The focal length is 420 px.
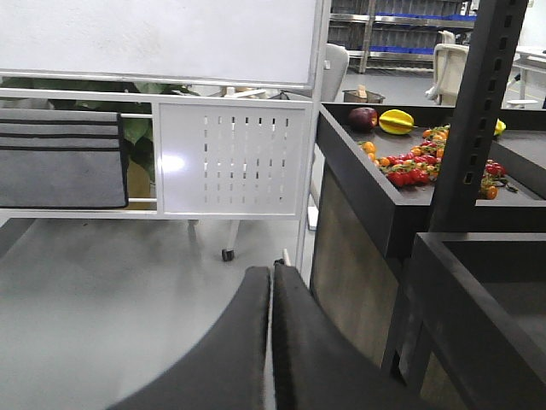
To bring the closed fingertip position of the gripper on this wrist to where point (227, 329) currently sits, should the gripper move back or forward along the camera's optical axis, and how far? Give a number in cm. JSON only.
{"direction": "back", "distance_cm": 3.7}

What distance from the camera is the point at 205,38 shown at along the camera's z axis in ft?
3.73

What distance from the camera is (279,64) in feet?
3.87

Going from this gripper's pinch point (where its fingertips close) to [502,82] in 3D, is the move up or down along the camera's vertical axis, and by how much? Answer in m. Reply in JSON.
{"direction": "up", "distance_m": 0.169}

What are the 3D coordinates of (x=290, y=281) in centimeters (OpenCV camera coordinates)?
(0.5, 2.2, 10.5)

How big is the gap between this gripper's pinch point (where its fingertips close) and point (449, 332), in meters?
0.46

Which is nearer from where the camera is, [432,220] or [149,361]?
[432,220]

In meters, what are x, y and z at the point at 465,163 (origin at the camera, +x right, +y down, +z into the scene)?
(0.265, -0.038, 0.580)

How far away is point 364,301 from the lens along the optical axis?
96.6 centimetres

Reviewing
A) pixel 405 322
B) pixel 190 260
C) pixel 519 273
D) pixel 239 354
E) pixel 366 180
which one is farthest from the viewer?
pixel 190 260

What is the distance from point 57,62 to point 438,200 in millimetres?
1012

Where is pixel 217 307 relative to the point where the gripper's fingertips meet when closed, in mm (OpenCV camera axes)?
(-195, 396, 1429)

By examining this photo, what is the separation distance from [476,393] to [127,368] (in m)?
1.10

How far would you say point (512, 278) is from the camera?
0.62m

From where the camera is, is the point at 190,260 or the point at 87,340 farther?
the point at 190,260

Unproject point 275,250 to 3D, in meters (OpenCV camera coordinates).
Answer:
(0.021, 0.273, 1.938)

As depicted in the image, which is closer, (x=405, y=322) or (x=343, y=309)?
(x=405, y=322)

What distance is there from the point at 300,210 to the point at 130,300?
0.73 metres

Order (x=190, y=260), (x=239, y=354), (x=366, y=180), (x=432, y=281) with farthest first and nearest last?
(x=190, y=260)
(x=366, y=180)
(x=432, y=281)
(x=239, y=354)

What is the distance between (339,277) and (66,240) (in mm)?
1335

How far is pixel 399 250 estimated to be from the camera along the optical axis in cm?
71.4

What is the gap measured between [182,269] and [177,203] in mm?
530

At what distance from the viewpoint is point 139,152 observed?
1.84 meters

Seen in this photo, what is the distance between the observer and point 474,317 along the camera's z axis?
1.470ft

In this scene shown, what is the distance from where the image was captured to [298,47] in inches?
45.96

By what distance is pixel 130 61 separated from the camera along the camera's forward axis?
1140 mm

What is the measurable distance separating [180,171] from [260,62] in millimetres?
398
